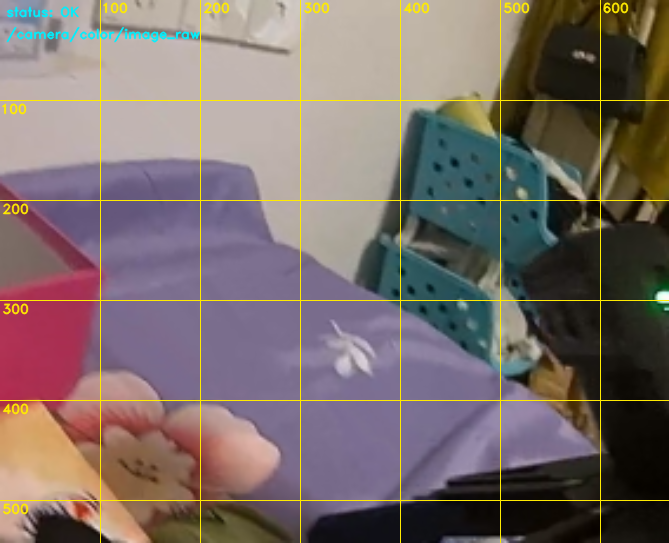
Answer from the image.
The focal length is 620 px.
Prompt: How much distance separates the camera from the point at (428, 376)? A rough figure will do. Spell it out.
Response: Eighteen inches.

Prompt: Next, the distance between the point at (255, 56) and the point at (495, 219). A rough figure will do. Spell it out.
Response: Eighteen inches.

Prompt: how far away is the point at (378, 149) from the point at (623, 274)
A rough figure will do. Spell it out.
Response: Thirty inches.

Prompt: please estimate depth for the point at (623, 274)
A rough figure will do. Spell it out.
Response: Six inches.

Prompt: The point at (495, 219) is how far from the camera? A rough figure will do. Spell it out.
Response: Thirty-six inches.

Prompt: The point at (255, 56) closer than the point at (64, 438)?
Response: Nope.

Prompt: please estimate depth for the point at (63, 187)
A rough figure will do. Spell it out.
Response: Eighteen inches.

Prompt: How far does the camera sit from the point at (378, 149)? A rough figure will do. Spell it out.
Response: Thirty-five inches.

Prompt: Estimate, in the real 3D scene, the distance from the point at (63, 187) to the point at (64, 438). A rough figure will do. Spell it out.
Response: Twelve inches.

